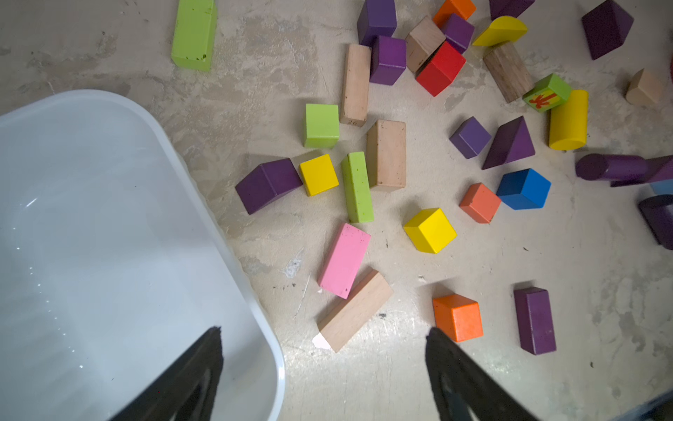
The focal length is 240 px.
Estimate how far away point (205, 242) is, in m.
0.208
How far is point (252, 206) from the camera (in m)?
0.211
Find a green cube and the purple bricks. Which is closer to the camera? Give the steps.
Green cube: at (546, 93), depth ≈ 26.2 cm
Purple bricks: at (268, 183), depth ≈ 19.6 cm
Comparison: 19.6 < 26.2
Answer: purple bricks
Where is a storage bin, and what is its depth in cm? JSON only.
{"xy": [109, 219], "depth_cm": 19.5}
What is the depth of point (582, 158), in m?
0.280
